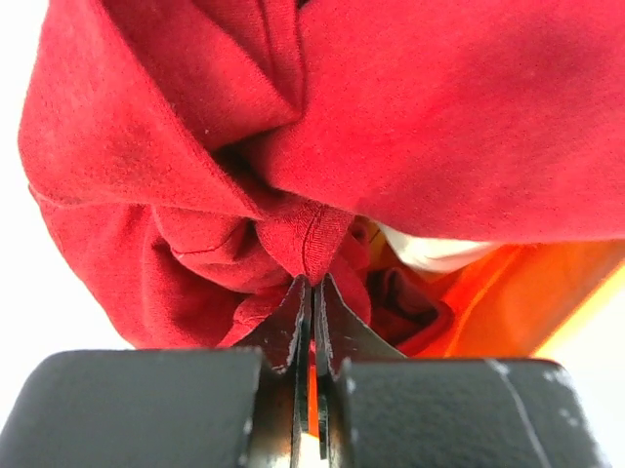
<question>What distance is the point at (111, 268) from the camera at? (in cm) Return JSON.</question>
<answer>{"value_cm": 19.3}</answer>
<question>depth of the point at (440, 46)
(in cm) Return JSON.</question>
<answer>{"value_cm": 7.2}</answer>
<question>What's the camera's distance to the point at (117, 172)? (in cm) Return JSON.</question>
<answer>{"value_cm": 8.7}</answer>
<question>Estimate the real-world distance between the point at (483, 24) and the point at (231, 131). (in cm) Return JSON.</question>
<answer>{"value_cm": 5.8}</answer>
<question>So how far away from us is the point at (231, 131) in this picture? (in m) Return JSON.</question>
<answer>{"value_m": 0.093}</answer>
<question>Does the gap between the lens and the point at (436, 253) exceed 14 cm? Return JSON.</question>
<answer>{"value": true}</answer>
